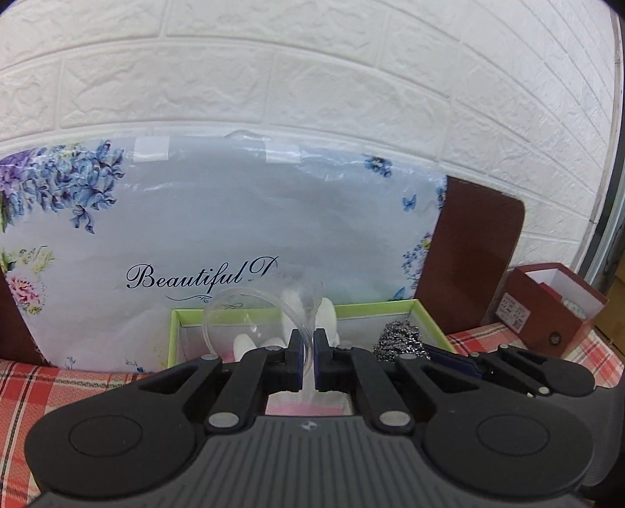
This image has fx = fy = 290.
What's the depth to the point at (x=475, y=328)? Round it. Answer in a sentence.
I'd estimate 46 centimeters.
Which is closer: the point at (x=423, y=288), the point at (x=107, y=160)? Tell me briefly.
Going with the point at (x=107, y=160).
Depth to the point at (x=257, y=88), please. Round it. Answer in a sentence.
It's roughly 21 centimeters from the lens.
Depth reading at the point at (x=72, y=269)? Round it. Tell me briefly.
Approximately 20 centimeters.
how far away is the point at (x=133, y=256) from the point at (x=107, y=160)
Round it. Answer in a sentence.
It comes to 9 centimeters.
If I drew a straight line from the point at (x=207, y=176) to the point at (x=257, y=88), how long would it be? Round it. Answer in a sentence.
It comes to 9 centimeters.
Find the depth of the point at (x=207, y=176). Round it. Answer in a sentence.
The point at (x=207, y=176) sits about 21 centimeters away.
